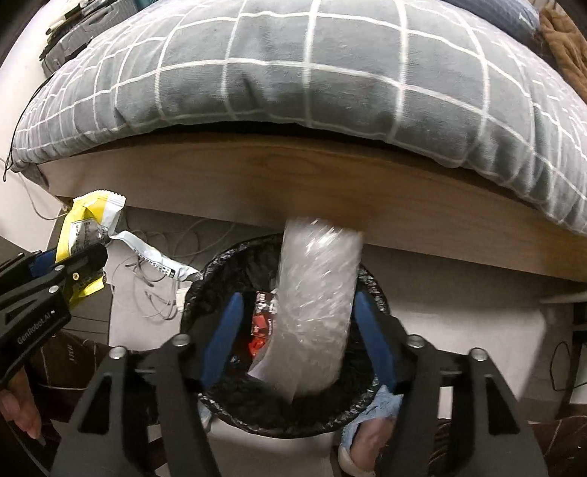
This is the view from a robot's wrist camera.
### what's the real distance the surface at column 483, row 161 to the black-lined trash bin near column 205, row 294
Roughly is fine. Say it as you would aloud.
thirty-four centimetres

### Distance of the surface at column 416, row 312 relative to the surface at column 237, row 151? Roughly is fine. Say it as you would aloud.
fifty-two centimetres

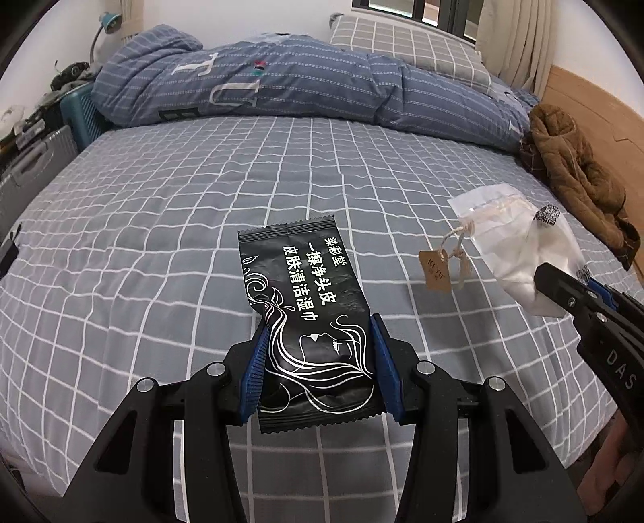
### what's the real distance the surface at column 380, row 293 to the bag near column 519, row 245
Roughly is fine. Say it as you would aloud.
thirteen centimetres

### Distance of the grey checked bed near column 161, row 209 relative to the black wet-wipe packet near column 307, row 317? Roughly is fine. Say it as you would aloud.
twenty-nine centimetres

